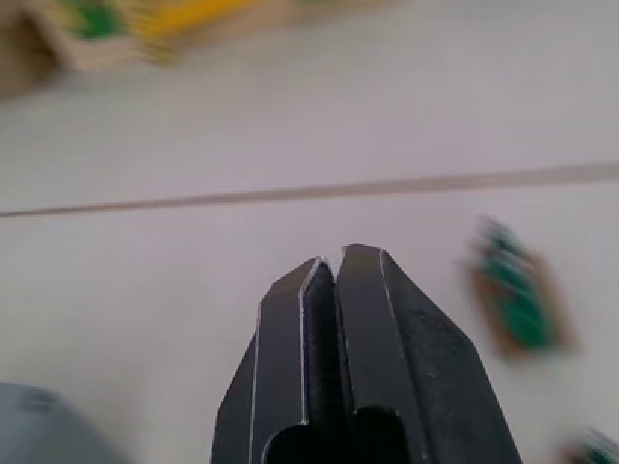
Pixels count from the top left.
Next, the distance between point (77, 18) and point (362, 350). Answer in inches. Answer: 18
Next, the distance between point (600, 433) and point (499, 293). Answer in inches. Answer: 2
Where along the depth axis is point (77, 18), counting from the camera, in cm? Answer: 44
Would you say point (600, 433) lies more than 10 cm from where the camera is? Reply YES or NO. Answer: YES
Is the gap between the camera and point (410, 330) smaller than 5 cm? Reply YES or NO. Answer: NO
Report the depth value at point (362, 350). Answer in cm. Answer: 7
